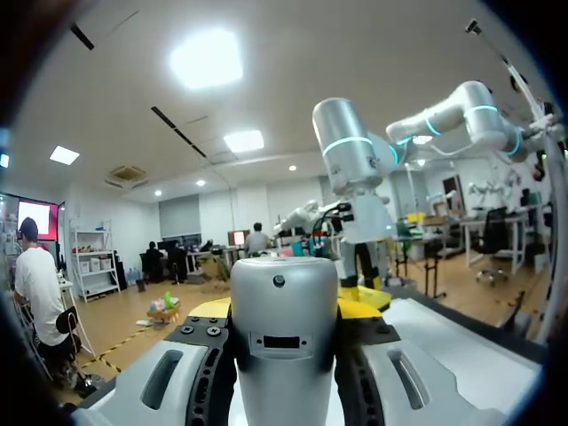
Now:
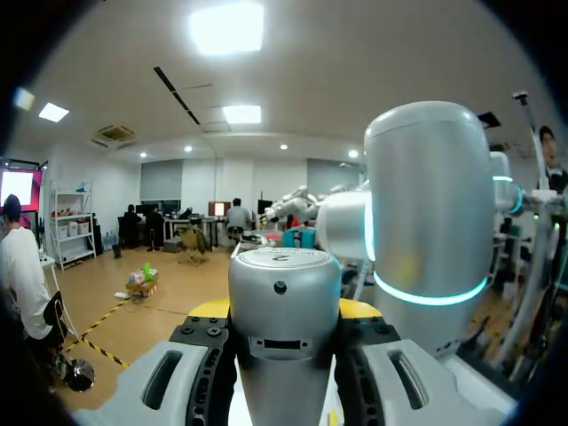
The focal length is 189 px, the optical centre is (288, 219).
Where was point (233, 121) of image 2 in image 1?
[238, 149]
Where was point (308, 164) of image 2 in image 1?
[320, 182]
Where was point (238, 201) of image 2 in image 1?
[258, 225]
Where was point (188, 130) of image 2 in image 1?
[197, 164]
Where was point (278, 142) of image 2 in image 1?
[286, 164]
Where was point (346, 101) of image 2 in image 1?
hidden
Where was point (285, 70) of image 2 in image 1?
[271, 90]
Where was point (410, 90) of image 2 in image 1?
[395, 81]
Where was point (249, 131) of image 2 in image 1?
[256, 157]
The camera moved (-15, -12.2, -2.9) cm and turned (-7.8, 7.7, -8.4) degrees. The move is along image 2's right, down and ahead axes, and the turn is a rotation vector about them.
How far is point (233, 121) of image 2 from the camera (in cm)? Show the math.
In image 1: (238, 149)
Lens distortion: too large to triangulate
Estimated depth: about 289.7 cm
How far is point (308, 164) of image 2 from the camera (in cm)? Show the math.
In image 1: (320, 182)
Lens distortion: small
With the camera's turn undone = (320, 182) rotated by (7.8, -7.7, 8.4) degrees = (302, 159)
Parallax in x = 302 - 308 = -6 px, too small to triangulate
Estimated depth: about 479.1 cm
